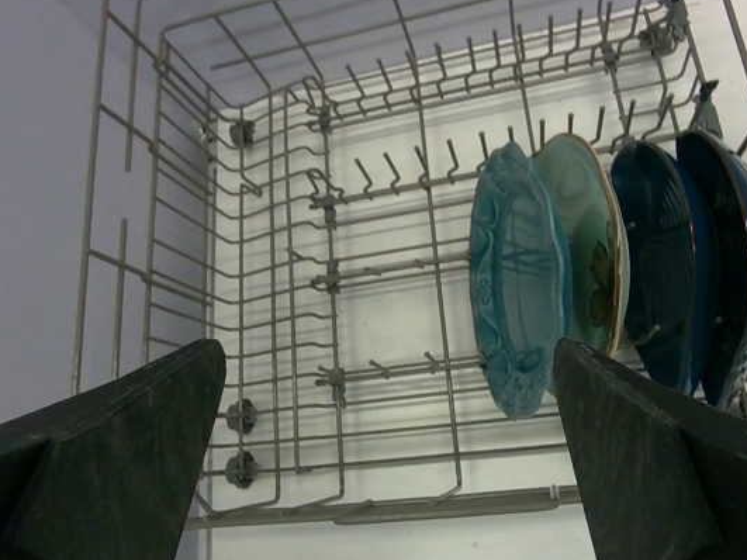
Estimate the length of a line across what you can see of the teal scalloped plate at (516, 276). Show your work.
True size ≈ 18.8 cm
Opposite edges: (519, 147), (519, 418)
Size in the image = 418 - 147 = 271 px
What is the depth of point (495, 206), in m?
0.46
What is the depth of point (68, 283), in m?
0.48
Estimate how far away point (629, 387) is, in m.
0.10
